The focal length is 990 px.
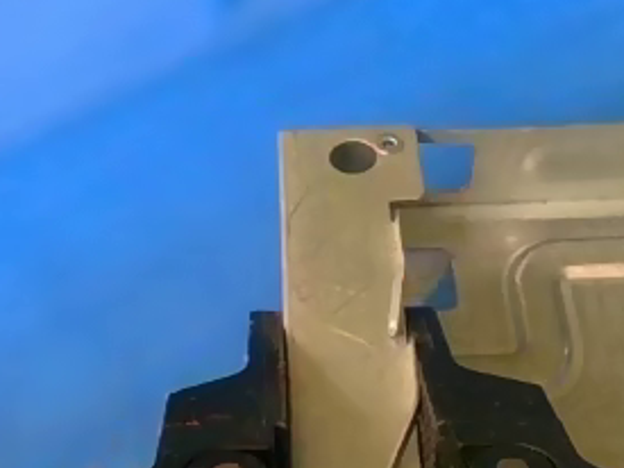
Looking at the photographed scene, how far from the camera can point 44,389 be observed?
21.0 cm

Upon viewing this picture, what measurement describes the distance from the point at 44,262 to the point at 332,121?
0.088 m

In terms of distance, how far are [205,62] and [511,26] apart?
0.094 metres

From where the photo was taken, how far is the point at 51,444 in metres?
0.202

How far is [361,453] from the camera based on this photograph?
144 mm

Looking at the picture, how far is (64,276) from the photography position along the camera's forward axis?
0.233 m

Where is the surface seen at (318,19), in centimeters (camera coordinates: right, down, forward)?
(0.2, -6.4, 30.6)

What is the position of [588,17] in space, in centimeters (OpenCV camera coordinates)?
(8.4, -6.6, 31.2)

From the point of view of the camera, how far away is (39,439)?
0.663 feet

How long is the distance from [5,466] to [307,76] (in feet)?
0.469

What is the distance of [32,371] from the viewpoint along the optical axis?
214mm

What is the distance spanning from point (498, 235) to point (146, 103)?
4.67 inches

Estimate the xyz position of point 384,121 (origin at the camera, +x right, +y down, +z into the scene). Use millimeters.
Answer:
(20, -30, 275)

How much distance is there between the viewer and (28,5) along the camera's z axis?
0.246 m

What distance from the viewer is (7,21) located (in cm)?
24.4

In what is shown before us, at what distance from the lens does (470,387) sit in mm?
140
